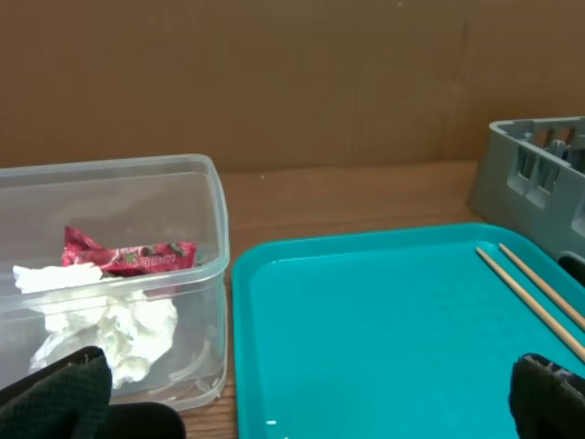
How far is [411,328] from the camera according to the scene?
334mm

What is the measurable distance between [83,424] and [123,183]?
1.037 feet

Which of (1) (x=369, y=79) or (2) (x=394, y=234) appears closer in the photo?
(2) (x=394, y=234)

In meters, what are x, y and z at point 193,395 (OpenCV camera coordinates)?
(-0.064, 0.115, 0.276)

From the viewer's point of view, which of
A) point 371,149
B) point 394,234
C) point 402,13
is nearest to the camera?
point 394,234

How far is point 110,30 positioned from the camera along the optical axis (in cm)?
51.4

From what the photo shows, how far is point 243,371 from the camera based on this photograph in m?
0.292

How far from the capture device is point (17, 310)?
21.4 centimetres

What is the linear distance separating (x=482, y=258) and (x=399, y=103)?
0.907 ft

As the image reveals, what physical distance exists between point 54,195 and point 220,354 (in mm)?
214

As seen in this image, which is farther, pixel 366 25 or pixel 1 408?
pixel 366 25

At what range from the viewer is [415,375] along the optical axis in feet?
0.966

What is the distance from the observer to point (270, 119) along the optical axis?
58.7 centimetres

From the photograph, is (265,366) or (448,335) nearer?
(265,366)

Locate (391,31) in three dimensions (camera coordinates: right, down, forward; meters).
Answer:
(0.132, -0.248, 0.546)

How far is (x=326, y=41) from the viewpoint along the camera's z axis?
54.4cm

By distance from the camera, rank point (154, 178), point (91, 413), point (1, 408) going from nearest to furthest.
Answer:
point (1, 408)
point (91, 413)
point (154, 178)

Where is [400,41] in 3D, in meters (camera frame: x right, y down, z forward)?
(0.146, -0.237, 0.554)

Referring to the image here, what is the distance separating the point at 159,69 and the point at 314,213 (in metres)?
0.271

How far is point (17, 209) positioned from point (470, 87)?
0.574 metres

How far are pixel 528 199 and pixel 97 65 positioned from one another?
0.529 m

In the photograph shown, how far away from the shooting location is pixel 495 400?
274 millimetres

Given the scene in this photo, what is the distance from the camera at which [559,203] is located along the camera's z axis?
38.3 cm
